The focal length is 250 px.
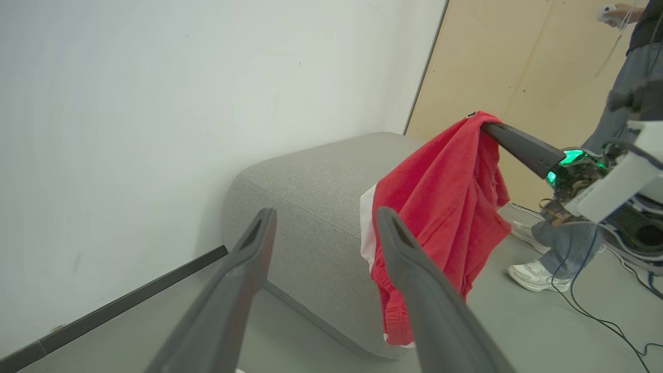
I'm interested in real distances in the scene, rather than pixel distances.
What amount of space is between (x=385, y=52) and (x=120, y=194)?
1064 millimetres

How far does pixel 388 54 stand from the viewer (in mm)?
1133

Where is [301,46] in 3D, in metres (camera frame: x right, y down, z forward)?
(-0.079, -0.365, 0.697)

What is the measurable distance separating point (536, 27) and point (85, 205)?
1959mm

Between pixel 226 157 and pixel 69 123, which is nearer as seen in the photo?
pixel 69 123

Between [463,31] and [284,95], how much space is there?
4.461ft

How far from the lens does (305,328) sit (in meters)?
0.630

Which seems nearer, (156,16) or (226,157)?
(156,16)

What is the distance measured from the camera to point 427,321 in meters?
0.064

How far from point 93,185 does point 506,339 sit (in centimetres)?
105.4

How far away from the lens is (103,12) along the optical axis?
35.2 cm

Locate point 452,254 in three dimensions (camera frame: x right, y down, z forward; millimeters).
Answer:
(106, 66, 220)

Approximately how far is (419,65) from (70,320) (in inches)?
70.10

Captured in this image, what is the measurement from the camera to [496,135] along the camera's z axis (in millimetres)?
224

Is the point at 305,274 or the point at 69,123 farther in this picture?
the point at 305,274

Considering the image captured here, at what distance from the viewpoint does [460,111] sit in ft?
5.272

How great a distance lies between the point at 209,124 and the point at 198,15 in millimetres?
212

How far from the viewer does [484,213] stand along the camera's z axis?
8.82 inches

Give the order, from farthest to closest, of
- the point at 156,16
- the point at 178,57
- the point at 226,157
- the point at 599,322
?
the point at 599,322
the point at 226,157
the point at 178,57
the point at 156,16

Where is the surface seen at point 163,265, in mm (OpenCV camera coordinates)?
(-412, 215, 620)

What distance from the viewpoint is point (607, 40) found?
1.164m

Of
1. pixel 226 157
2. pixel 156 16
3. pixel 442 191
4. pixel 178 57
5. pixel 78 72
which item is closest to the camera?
pixel 442 191

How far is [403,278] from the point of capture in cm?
7.9
